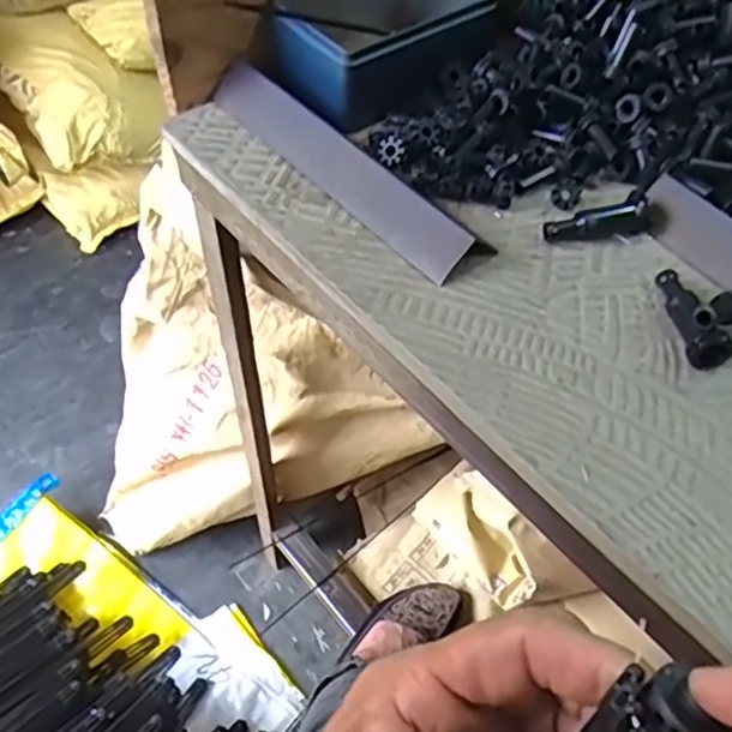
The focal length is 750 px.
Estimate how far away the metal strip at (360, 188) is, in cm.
49.7
